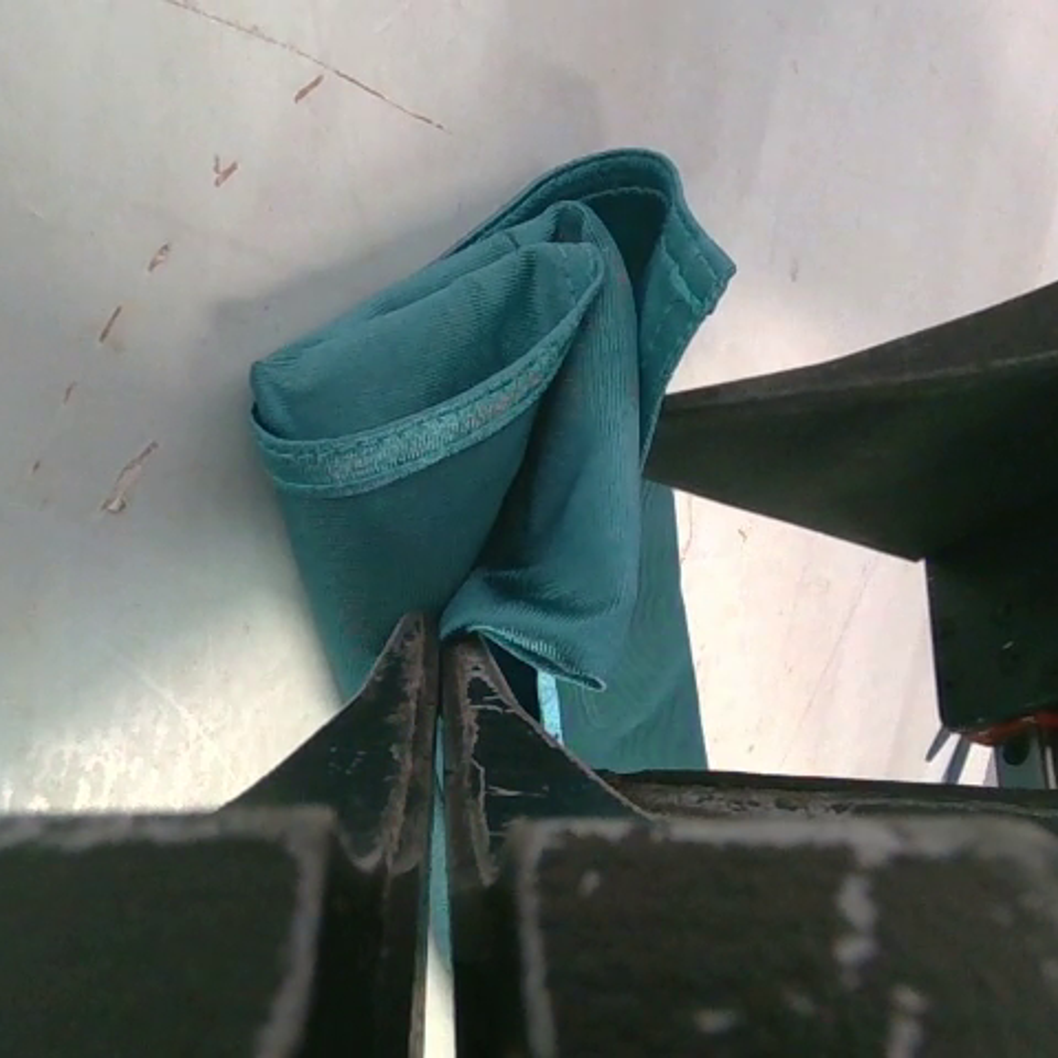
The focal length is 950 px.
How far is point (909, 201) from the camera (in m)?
0.328
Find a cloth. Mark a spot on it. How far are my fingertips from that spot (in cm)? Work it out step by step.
Where the fingertips would meet: at (444, 646), depth ≈ 14.9 cm
Cloth: at (459, 406), depth ≈ 13.6 cm
Ahead = object depth − fingertip depth = 13.6 − 14.9 = -1.3 cm
Right of the fingertips ≈ 0.2 cm
Down from the fingertips ≈ -3.6 cm
Straight-line distance = √(ahead² + right² + down²) = √((-1.3)² + 0.2² + (-3.6)²) = 3.8 cm
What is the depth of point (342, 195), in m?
0.144
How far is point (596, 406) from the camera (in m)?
0.147
